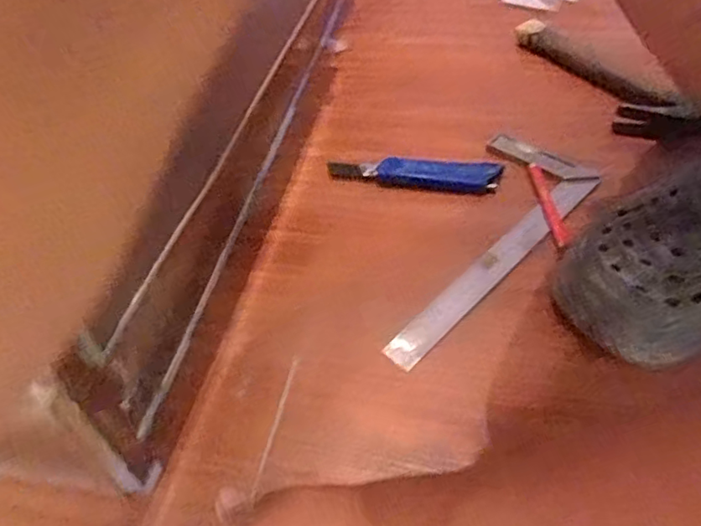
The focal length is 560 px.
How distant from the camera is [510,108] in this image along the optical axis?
67.0 centimetres

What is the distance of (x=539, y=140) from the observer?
2.069 ft

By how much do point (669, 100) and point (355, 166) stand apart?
1.116 feet

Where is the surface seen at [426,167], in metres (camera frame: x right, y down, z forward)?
(0.079, -0.099, 0.584)

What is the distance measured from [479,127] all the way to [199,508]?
1.612ft

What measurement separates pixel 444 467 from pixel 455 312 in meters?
0.131

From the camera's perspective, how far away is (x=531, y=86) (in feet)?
2.316

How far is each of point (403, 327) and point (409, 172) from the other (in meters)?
0.191

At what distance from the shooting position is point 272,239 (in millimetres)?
546

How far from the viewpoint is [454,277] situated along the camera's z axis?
0.491 metres

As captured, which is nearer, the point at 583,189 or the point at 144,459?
the point at 144,459

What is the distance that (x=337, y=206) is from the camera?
0.571 metres

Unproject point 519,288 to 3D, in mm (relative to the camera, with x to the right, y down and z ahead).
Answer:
(144, 22, 481)

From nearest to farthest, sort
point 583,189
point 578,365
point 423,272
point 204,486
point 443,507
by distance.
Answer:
point 443,507
point 204,486
point 578,365
point 423,272
point 583,189

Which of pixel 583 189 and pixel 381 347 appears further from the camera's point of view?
pixel 583 189

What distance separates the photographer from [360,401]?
1.381ft

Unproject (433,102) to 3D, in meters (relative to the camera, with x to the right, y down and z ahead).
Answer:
(0.107, -0.205, 0.720)

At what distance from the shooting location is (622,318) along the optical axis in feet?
1.319

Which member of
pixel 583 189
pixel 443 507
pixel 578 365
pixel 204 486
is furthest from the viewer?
pixel 583 189

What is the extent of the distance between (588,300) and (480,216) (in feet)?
0.509

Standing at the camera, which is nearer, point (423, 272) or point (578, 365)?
point (578, 365)

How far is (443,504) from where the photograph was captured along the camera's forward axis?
0.280 m

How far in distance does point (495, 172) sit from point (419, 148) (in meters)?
0.096
